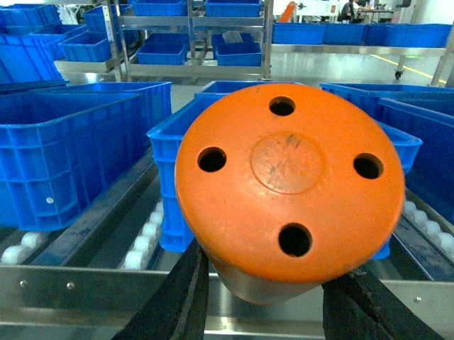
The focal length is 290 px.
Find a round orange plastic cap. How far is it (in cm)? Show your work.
Pixel: (289, 176)
Edges: (185, 136), (392, 230)
Apparent size = √((392 − 185)² + (230 − 136)²) = 227 px
Real size ≈ 5.2 cm
Depth = focal length × real size / apparent size = 290 × 5.2 / 227 = 6.6 cm
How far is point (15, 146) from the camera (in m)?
0.36
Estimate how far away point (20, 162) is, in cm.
37.2
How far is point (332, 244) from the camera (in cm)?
6.3
